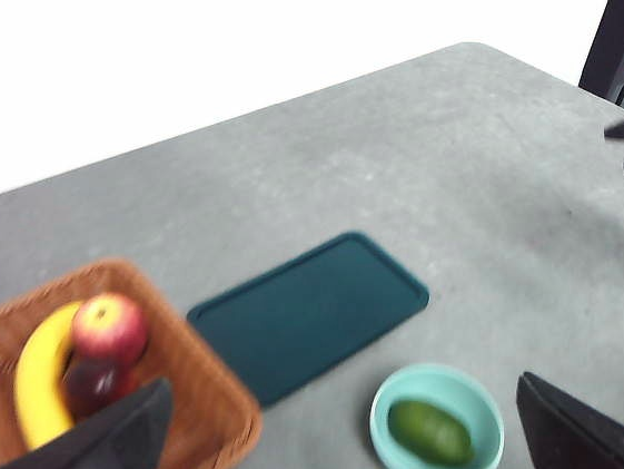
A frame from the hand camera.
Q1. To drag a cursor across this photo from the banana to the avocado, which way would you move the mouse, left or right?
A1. right

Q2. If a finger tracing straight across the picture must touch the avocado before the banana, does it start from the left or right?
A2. right

